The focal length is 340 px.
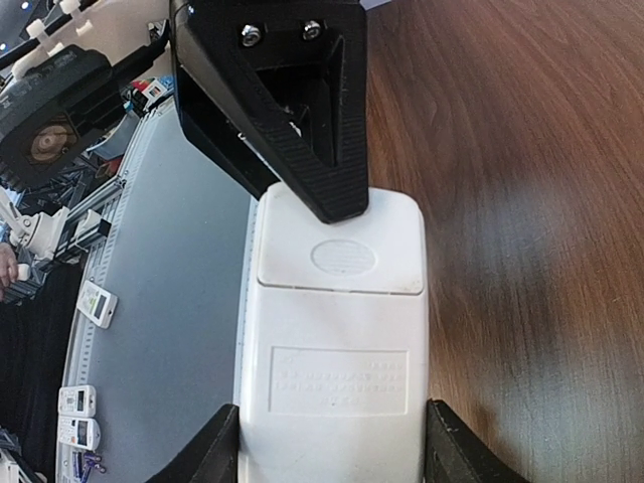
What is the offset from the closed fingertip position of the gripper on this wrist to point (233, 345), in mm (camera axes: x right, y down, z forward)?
(-92, 48, 219)

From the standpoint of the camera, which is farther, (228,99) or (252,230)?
(252,230)

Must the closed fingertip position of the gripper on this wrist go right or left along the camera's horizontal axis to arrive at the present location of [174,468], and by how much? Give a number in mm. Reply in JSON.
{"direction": "left", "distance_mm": 34}

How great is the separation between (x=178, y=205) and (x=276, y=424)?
17.86 inches

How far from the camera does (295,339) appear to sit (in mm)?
88

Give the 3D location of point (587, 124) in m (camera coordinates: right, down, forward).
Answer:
(0.233, -0.103, 0.232)

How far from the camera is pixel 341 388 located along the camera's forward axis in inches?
3.31

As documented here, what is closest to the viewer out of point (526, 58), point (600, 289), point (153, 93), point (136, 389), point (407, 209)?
point (407, 209)

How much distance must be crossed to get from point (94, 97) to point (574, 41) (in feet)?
1.431

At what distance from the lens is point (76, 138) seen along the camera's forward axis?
98mm

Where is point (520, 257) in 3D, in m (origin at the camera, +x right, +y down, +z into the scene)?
(0.142, 0.013, 0.224)

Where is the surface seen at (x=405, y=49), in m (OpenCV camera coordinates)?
(0.101, -0.245, 0.387)

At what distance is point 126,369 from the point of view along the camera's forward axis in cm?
38.0

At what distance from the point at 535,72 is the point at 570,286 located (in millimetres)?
226

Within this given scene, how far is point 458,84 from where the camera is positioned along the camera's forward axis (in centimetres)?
32.2

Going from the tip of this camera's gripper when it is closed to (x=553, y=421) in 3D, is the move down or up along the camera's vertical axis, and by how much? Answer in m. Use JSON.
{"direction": "down", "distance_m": 0.063}

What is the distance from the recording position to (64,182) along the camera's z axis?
9.650 ft

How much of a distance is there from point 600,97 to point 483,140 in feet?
0.444

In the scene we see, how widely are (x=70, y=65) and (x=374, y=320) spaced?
0.405 feet

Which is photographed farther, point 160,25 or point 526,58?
point 526,58

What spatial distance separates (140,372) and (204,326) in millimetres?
129

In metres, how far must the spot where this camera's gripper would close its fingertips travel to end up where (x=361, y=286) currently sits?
0.042

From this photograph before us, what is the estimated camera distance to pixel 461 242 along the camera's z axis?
0.828 feet

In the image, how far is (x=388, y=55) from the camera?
1.302ft

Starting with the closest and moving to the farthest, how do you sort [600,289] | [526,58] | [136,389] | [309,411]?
[309,411] → [600,289] → [526,58] → [136,389]

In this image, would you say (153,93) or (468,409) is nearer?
(468,409)

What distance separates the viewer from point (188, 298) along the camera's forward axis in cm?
37.2
